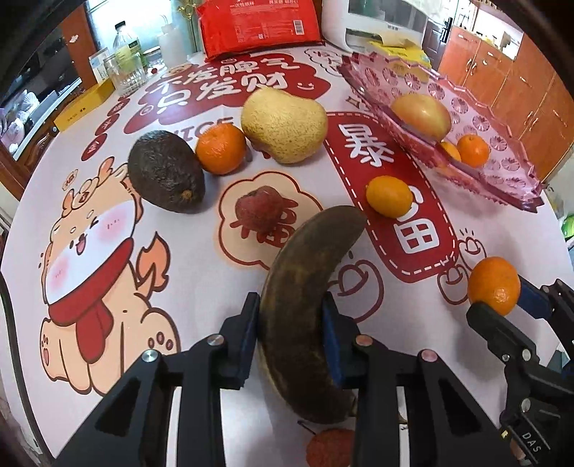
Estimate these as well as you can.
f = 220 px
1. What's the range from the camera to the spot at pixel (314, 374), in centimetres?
9.1 centimetres
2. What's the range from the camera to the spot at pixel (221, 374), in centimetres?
6.4 centimetres
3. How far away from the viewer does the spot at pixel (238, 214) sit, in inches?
5.6 inches
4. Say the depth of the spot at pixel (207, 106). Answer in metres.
0.240 metres
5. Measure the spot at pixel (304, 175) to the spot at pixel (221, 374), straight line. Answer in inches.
6.3 inches
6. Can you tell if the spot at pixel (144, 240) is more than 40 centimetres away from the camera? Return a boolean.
false
